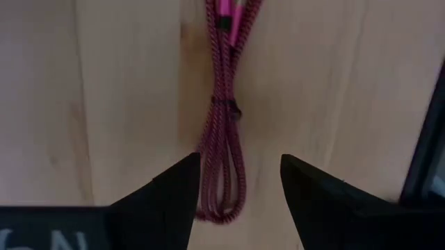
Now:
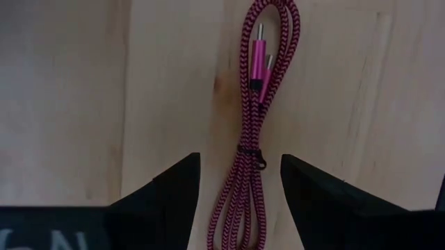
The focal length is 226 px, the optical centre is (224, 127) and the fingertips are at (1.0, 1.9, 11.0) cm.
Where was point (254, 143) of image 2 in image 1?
[228, 91]
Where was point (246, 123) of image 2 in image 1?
[217, 69]
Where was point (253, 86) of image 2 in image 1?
[222, 24]
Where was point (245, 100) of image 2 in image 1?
[214, 42]
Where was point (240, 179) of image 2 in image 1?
[215, 132]
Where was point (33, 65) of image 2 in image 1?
out of view
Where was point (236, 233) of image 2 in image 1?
[215, 190]
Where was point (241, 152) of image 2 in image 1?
[215, 103]
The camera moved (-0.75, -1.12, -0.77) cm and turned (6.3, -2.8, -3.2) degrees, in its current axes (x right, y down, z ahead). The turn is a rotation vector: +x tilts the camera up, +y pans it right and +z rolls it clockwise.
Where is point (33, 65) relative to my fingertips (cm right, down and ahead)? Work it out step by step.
In image 1: out of view, so can't triangulate
Depth by eye ≈ 11.8 cm
Right of the camera = (x − centre x) × depth ÷ focal length = (33 − 224) × 11.8 ÷ 226 = -10.0 cm
Down from the camera = (y − centre y) × depth ÷ focal length = (65 − 127) × 11.8 ÷ 226 = -3.2 cm
From the fingertips = (right, down, depth) − fingertips = (-10.0, -3.2, 11.8) − (1.0, 1.9, 11.0) = (-11.0, -5.1, 0.8) cm
Is that point where the fingertips would close? no
